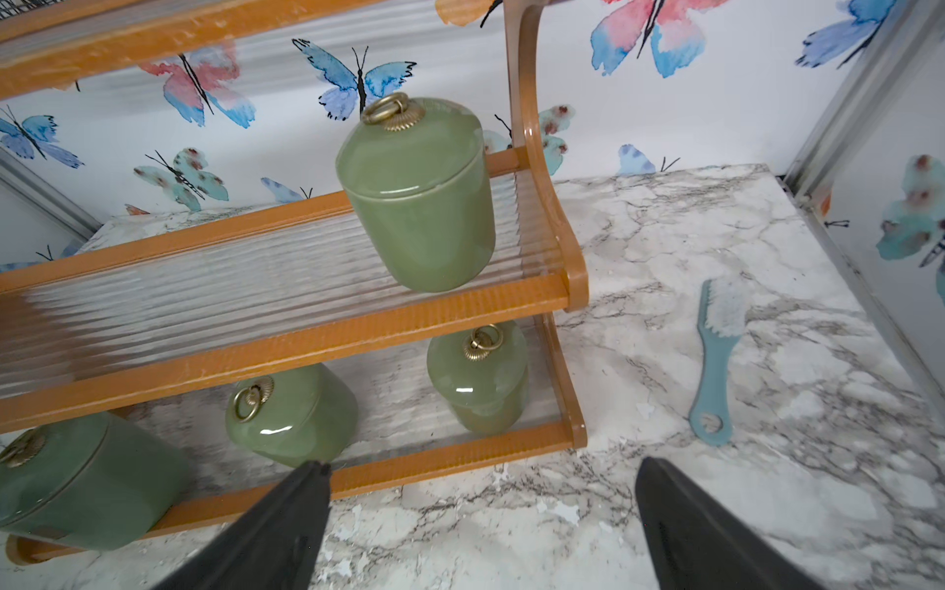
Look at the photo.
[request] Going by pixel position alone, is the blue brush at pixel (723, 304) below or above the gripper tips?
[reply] In the photo, the blue brush at pixel (723, 304) is above the gripper tips.
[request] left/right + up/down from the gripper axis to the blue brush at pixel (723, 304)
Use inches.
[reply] In the tool frame, pointing the fingers straight at the blue brush at pixel (723, 304) calls for a shift of 10 in to the right and 3 in down.
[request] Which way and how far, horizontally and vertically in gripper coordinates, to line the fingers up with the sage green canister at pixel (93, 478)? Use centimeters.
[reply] It's 27 cm to the left and 12 cm down.
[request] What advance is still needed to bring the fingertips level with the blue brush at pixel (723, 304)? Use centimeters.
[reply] Around 23 cm to go.
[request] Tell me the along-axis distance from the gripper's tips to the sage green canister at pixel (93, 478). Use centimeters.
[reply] Looks like 9 cm.
